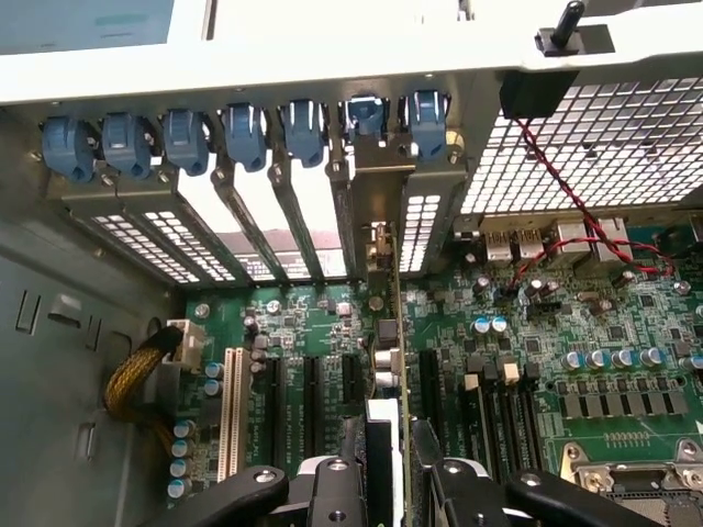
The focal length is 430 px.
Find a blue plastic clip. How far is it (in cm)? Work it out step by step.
Pixel: (243, 132)
Edge pixels: (240, 103), (250, 171)
Span in the image = √((250 - 240)² + (171 - 103)²) = 69 px
True span ≈ 2.2 cm
Distance from the camera = focal length · true span / span in the image = 430 · 2.2 / 69 = 13.7 cm
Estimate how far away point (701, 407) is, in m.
0.217
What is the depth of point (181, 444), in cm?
21.7
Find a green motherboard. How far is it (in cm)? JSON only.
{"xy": [616, 328], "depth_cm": 23.2}
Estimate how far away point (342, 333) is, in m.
0.240
